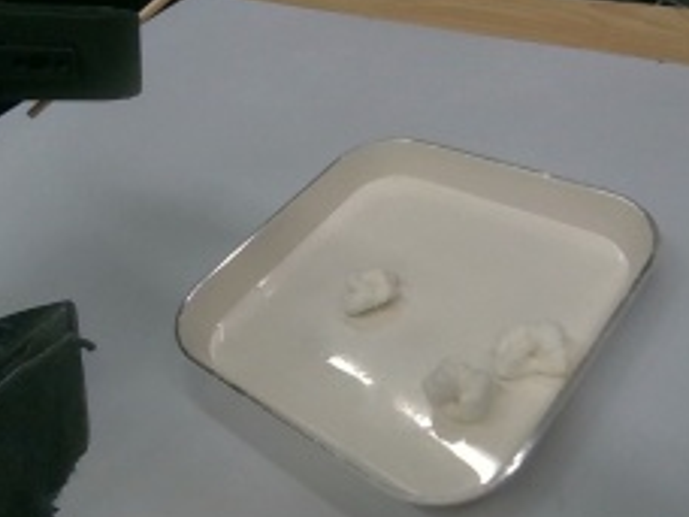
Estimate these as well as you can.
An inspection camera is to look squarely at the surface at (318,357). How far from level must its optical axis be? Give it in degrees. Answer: 89 deg
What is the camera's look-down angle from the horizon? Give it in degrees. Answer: 42 deg
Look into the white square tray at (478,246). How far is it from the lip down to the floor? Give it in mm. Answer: 15 mm
